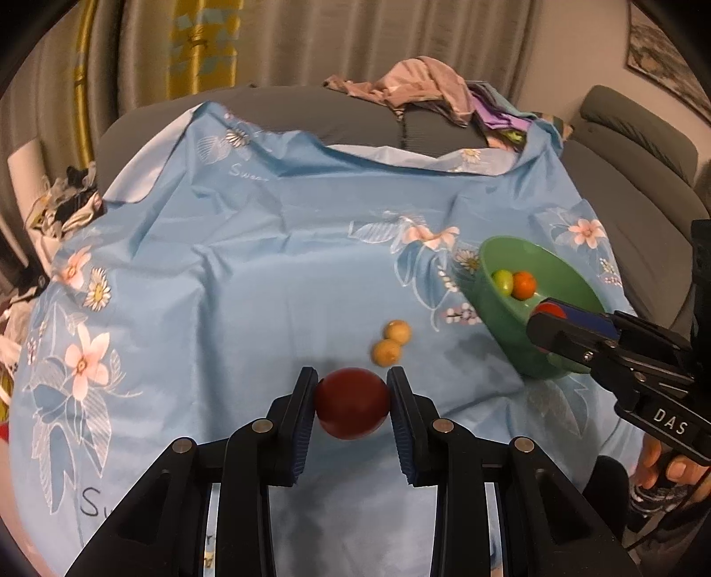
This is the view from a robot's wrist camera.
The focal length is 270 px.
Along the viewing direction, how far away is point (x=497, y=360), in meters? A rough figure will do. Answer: around 0.24 meters
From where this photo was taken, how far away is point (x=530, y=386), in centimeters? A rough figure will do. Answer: around 25 centimeters
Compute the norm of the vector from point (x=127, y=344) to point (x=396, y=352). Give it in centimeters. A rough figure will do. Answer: around 28 centimeters
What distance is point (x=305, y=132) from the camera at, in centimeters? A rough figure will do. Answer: around 48 centimeters
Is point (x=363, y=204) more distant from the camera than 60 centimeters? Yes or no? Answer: no
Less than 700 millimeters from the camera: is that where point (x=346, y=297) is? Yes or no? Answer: yes
